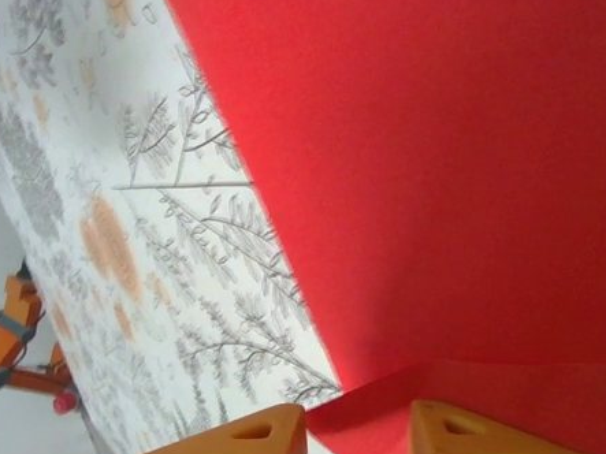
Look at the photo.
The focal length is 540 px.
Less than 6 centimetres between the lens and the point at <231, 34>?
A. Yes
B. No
B.
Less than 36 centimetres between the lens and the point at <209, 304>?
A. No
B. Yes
B.
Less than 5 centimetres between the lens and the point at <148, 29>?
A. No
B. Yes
A.
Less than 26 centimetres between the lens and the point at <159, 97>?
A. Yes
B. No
A.
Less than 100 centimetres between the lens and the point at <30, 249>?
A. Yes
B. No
A.
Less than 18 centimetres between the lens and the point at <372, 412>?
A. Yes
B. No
A.
